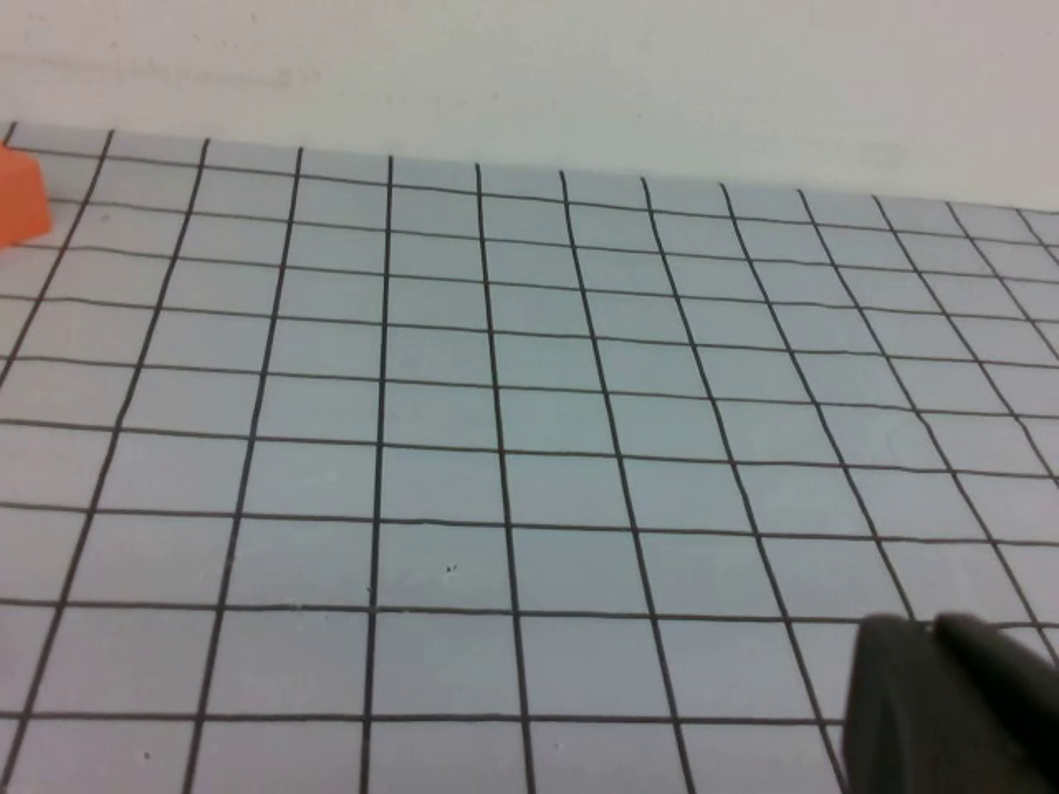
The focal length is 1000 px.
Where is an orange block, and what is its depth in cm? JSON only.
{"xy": [23, 199], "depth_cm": 44.7}
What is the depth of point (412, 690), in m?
0.320
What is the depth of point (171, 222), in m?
0.484
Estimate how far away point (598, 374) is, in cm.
45.7
